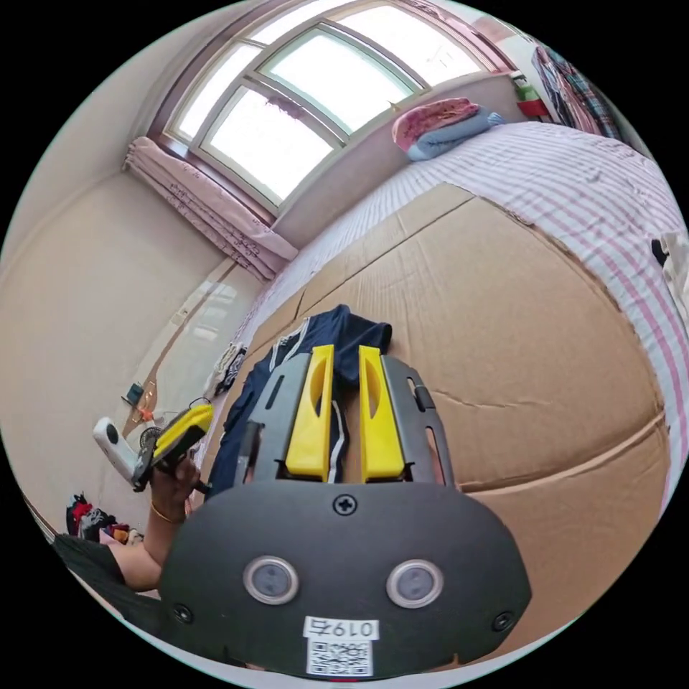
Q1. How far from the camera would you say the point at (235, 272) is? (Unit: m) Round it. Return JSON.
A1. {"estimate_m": 3.5}

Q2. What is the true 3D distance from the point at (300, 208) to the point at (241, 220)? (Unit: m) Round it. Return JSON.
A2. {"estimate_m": 1.1}

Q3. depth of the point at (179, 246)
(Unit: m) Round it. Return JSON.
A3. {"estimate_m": 2.8}

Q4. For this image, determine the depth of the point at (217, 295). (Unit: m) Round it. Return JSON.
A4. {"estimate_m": 3.1}

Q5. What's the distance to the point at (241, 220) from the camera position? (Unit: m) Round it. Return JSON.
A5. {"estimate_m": 2.9}

